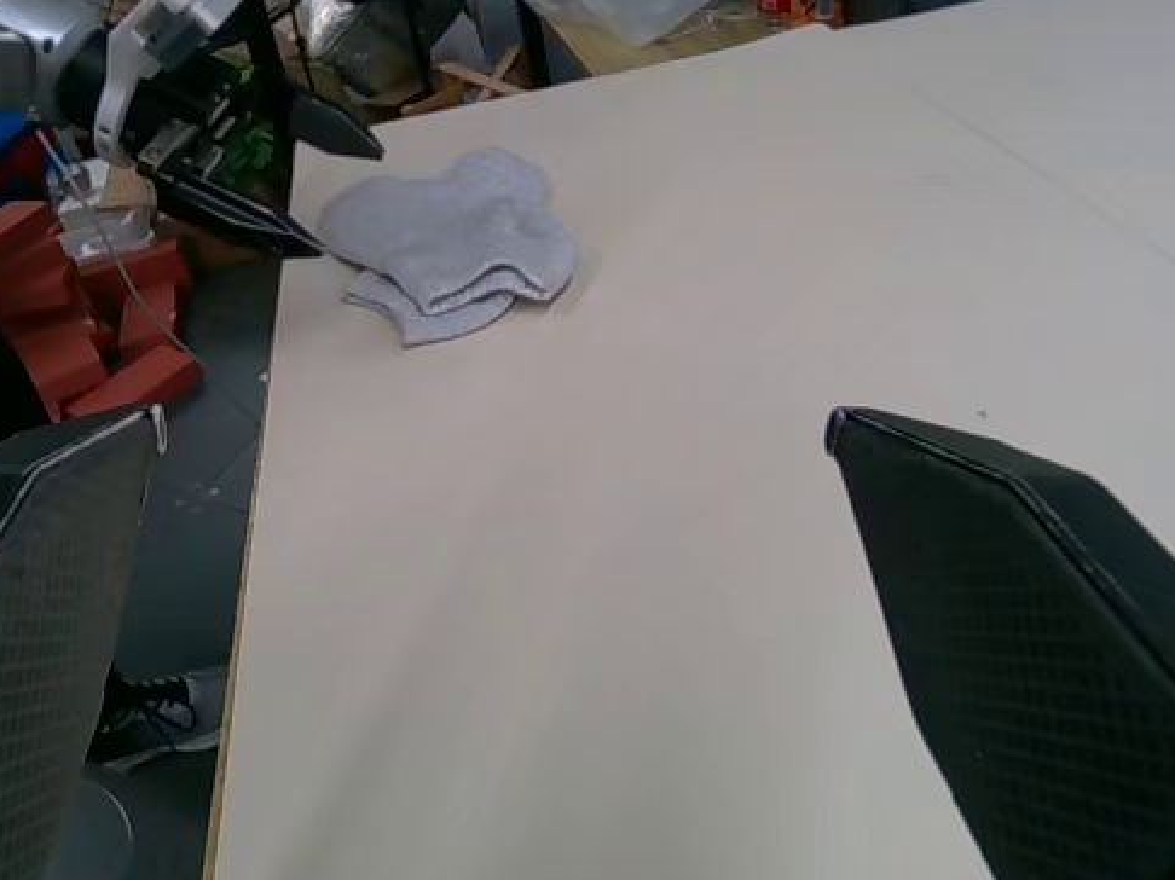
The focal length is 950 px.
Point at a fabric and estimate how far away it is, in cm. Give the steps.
Location: (460, 245)
Endpoints: (357, 281), (547, 203)
Apparent size = √((547 − 357)² + (281 − 203)²) = 205 px
Real size ≈ 11.2 cm
Distance from the camera = focal length × real size ÷ apparent size = 950 × 11.2 ÷ 205 = 51.9 cm
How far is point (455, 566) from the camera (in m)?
0.328
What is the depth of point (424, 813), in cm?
25.7
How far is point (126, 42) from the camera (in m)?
0.375
